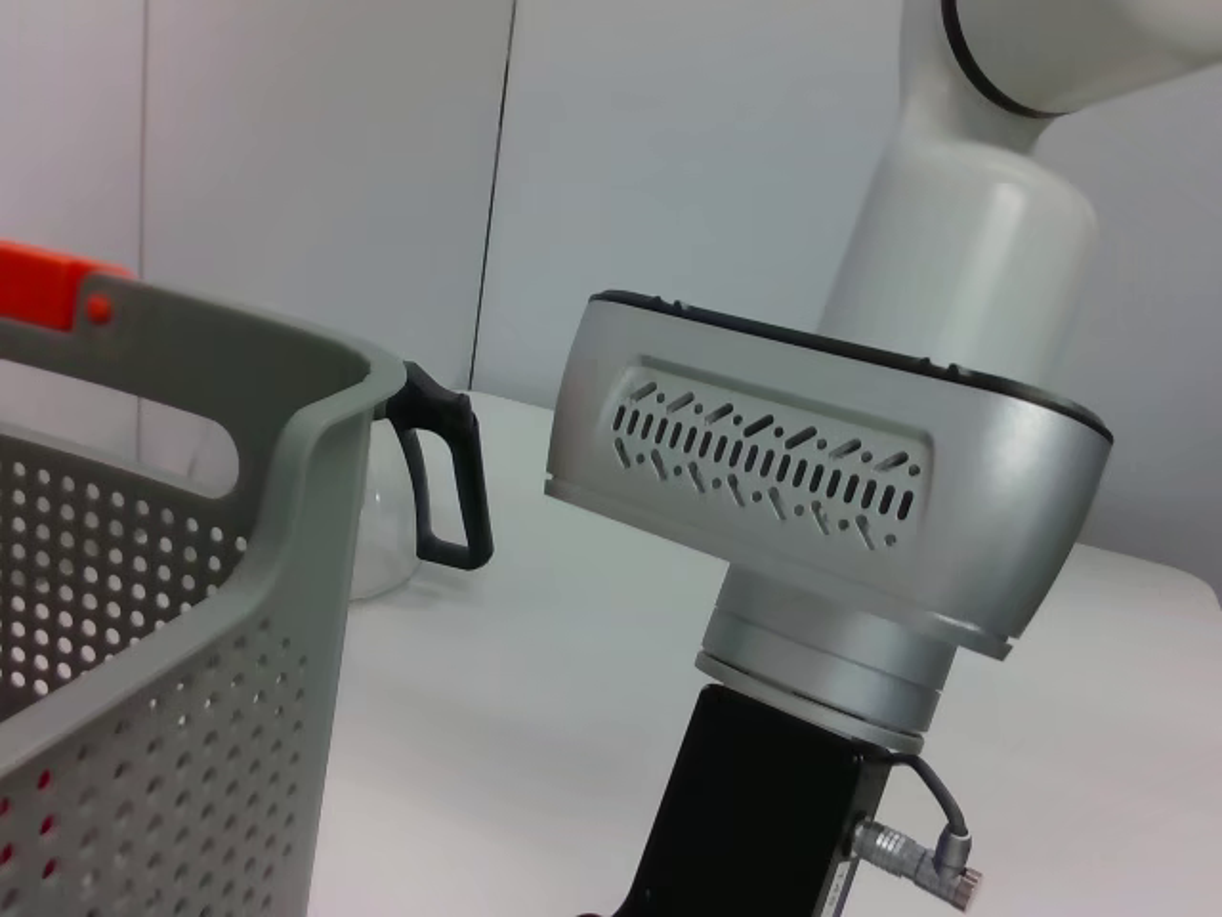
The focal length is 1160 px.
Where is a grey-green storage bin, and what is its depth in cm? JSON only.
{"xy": [218, 606], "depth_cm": 25.5}
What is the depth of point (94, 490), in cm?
39.4
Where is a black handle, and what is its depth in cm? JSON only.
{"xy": [422, 405], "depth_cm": 57.5}
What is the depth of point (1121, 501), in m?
0.90
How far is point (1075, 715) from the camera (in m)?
0.61
